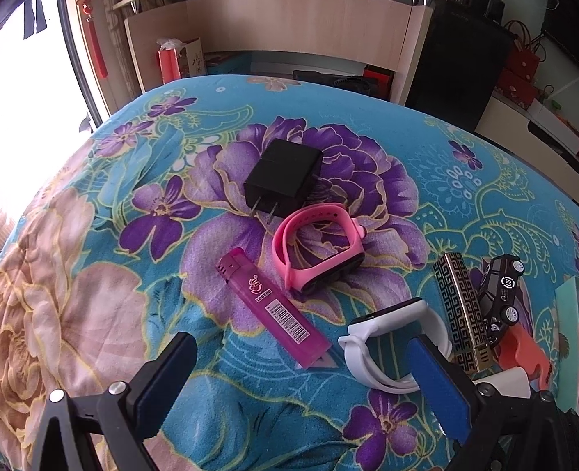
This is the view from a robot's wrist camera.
what is distance of the black charger at <283, 176> to the camera
Measure in m. Number only.
0.164

what is distance of the magenta lighter at <273, 308> to the camera
Measure in m. Number only.
0.128

what is distance of the floral blanket at <90, 259> to the camera
Measure in m. Number only.
0.146

what is distance of the black toy car at <500, 296> to the camera
Measure in m. Number only.
0.116

what is distance of the gold-patterned lighter at <461, 308> to the camera
Measure in m. Number only.
0.121

